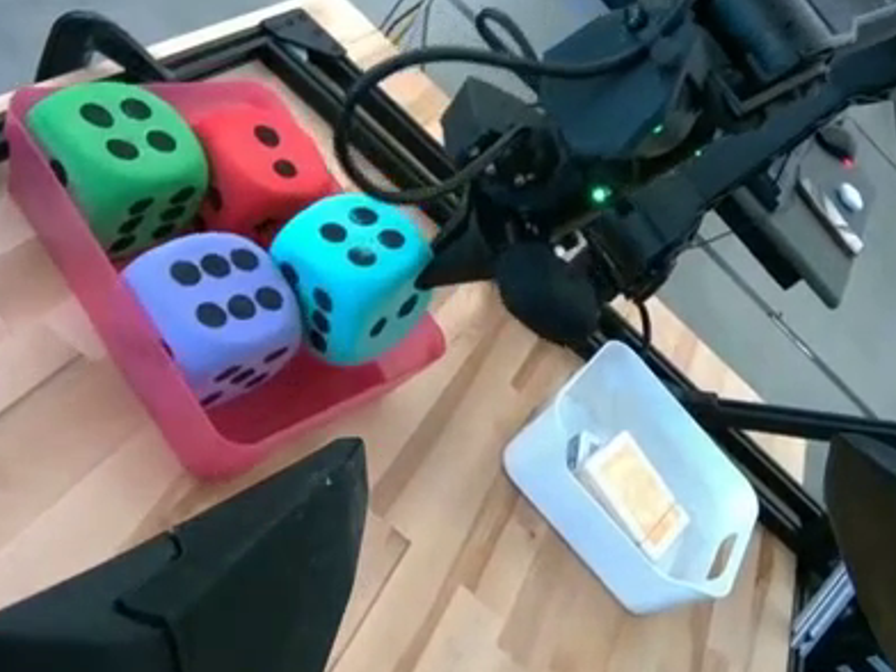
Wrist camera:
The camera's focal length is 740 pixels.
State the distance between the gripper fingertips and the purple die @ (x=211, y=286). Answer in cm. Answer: 36.5 cm
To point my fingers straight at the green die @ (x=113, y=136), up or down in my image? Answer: up
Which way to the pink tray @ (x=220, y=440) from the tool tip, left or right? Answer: left
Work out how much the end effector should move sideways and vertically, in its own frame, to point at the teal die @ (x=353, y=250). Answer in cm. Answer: 12.0 cm to the left / 4.8 cm down
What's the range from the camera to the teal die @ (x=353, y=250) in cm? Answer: 44.5 cm
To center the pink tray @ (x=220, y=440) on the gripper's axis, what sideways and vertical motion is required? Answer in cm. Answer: 18.2 cm to the left / 13.5 cm down
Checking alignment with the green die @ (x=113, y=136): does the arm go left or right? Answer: left
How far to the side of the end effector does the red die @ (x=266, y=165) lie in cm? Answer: 18.9 cm to the left
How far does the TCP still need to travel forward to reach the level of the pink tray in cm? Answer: 26.2 cm
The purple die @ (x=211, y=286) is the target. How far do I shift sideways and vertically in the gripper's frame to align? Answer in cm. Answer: 19.3 cm to the left / 6.0 cm down
